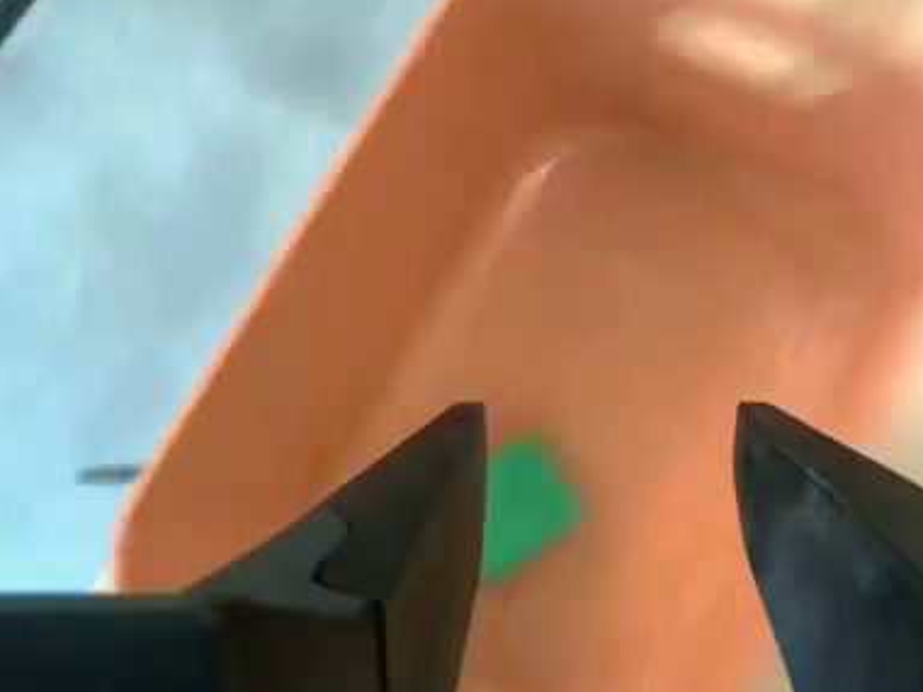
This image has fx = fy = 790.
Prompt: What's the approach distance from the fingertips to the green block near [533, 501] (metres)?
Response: 0.10

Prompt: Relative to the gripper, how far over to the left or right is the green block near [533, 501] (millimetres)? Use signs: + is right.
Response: -15

